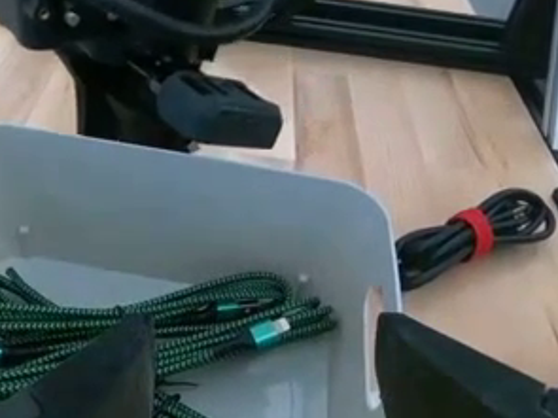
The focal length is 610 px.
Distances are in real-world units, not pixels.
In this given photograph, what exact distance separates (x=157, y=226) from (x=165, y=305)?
0.041m

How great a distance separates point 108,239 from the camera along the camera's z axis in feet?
0.983

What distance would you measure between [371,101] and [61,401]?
460 millimetres

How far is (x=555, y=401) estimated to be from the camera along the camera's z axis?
7.4cm

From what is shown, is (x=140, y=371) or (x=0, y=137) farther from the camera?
(x=0, y=137)

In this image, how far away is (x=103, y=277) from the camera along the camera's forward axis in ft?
1.011

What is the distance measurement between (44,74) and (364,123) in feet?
0.812

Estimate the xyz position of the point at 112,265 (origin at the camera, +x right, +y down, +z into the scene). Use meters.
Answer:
(-0.087, 0.029, 0.310)

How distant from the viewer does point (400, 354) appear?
0.097 m

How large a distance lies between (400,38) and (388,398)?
19.60 inches

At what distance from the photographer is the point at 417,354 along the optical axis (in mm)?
91

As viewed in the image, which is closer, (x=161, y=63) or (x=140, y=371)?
(x=140, y=371)

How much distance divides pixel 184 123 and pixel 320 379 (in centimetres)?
13.3

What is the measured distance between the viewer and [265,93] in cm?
48.7

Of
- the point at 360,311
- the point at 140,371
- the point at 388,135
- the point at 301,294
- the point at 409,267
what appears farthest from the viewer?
the point at 388,135

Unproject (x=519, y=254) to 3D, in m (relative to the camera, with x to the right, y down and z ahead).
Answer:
(0.146, 0.029, 0.392)

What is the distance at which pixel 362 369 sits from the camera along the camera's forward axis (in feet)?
0.807

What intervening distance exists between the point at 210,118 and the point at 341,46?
0.322 meters

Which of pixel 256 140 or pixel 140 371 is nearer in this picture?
pixel 140 371

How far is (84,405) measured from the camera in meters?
0.067

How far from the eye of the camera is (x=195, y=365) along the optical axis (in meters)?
0.262

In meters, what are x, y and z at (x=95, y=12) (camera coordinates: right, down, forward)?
(-0.081, -0.086, 0.265)

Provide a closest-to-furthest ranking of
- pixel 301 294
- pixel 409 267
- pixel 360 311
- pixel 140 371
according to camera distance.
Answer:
pixel 140 371 < pixel 360 311 < pixel 301 294 < pixel 409 267
